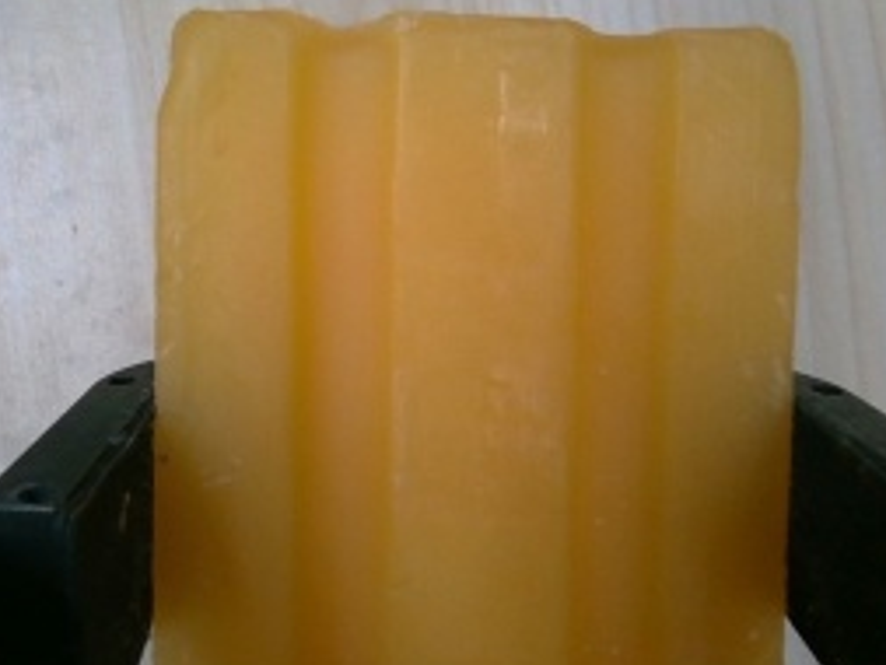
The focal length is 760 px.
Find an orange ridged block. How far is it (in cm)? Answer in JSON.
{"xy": [478, 400], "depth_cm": 7.8}
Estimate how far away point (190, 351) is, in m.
0.08
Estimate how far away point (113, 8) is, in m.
0.18
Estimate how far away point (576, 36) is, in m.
0.08
